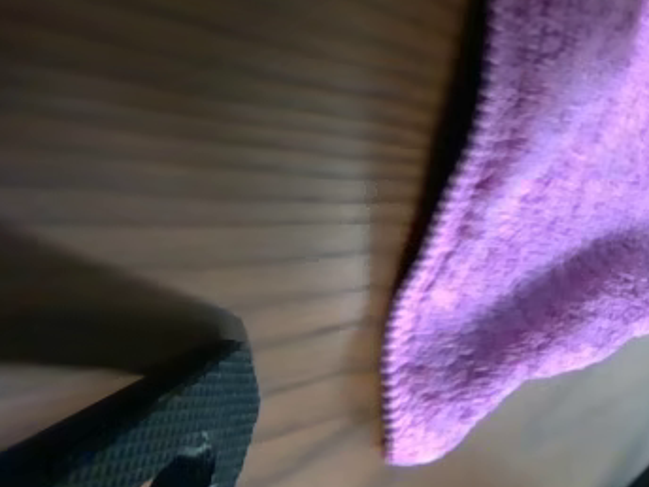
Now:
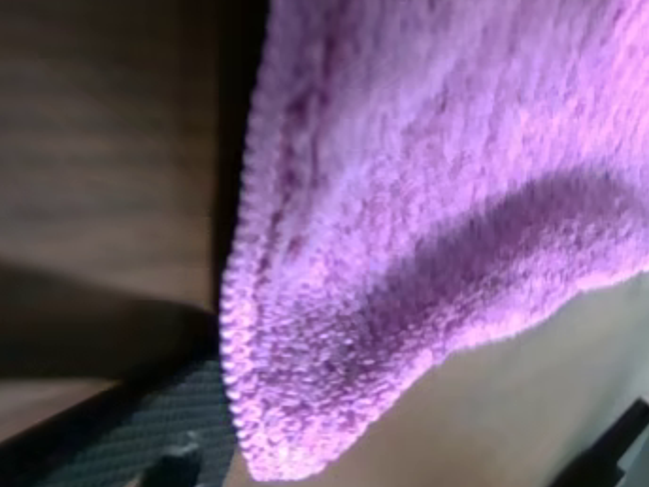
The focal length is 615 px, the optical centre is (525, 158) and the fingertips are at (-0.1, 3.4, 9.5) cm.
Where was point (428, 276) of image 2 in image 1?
[522, 310]
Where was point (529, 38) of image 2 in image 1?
[608, 130]
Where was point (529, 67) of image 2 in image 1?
[606, 151]
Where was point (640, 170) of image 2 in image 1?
out of view
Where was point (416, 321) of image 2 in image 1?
[514, 342]
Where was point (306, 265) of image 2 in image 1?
[447, 293]
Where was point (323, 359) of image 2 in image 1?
[449, 363]
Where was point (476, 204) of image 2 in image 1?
[558, 256]
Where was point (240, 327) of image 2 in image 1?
[403, 330]
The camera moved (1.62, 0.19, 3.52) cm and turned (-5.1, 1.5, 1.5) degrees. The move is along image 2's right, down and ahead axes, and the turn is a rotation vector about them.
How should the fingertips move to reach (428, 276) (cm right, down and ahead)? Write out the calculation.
In image 1: (522, 310)
Lens distortion: small
Corrected for the turn = (522, 310) rotated by (5.1, -1.5, -1.5) degrees = (509, 253)
Disparity in x = 509 − 428 = 81 px
Pixels from centre = 509 − 525 = -16 px
Depth = (focal length × move right − pixels from centre × move ahead) ÷ disparity = (615 × 1.62 − (-16) × 3.52) ÷ 81 = (996.3 − (-56.32)) ÷ 81 = 1052.62 ÷ 81 = 13.0 cm
Right of the camera = (x − centre x) × depth ÷ focal length = (428 − 525) × 13.0 ÷ 615 = -2.1 cm
Down from the camera = (y − centre y) × depth ÷ focal length = (276 − 158) × 13.0 ÷ 615 = 2.5 cm
From the fingertips = (right, down, depth) − fingertips = (-2.1, 2.5, 13.0) − (-0.1, 3.4, 9.5) = (-2.0, -0.9, 3.5) cm
If I closed now, would that point be between the fingertips? no
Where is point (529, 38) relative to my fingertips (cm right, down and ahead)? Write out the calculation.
In image 1: (608, 130)
Lens distortion: small
Corrected for the turn = (608, 130) rotated by (5.1, -1.5, -1.5) degrees = (591, 73)
Disparity in x = 591 − 529 = 62 px
Pixels from centre = 591 − 525 = 66 px
Depth = (focal length × move right − pixels from centre × move ahead) ÷ disparity = (615 × 1.62 − 66 × 3.52) ÷ 62 = (996.3 − 232.32) ÷ 62 = 763.98 ÷ 62 = 12.3 cm
Right of the camera = (x − centre x) × depth ÷ focal length = (529 − 525) × 12.3 ÷ 615 = 0.1 cm
Down from the camera = (y − centre y) × depth ÷ focal length = (38 − 158) × 12.3 ÷ 615 = -2.4 cm
From the fingertips = (right, down, depth) − fingertips = (0.1, -2.4, 12.3) − (-0.1, 3.4, 9.5) = (0.2, -5.8, 2.8) cm
If I closed now, would that point be between the fingertips? no
